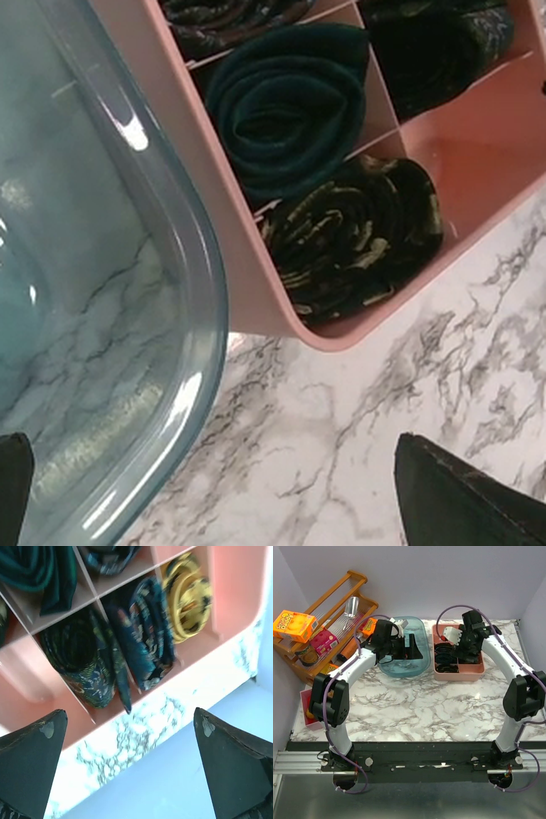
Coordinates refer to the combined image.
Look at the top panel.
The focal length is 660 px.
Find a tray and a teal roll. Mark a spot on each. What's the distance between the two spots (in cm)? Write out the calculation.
Tray: pixel (501, 140), depth ≈ 38.9 cm
Teal roll: pixel (291, 98), depth ≈ 26.7 cm
Gap in the image plane ≈ 13.8 cm
Depth gap = 38.9 - 26.7 = 12.2 cm
Straight-line distance = sqrt(gap in the image plane^2 + depth gap^2) = sqrt(13.8^2 + 12.2^2) = 18.4 cm
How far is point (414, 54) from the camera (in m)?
0.305
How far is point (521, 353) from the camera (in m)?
0.496
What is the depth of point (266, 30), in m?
0.254
